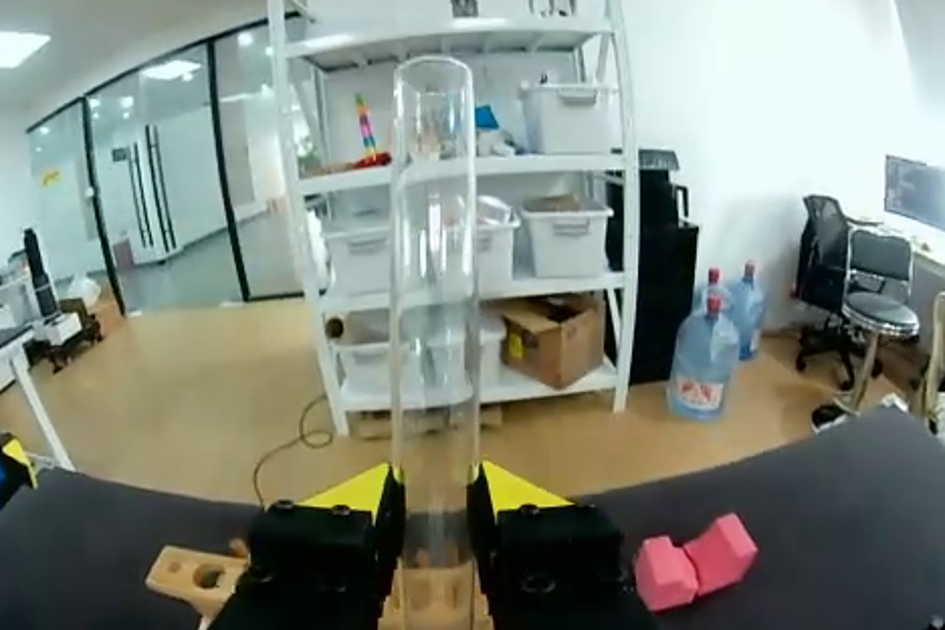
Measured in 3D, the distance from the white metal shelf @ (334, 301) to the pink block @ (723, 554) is 137.3 cm.
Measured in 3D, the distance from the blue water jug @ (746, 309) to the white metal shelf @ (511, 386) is 123.1 cm.
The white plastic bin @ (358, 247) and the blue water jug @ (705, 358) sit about 131.3 cm from each other.
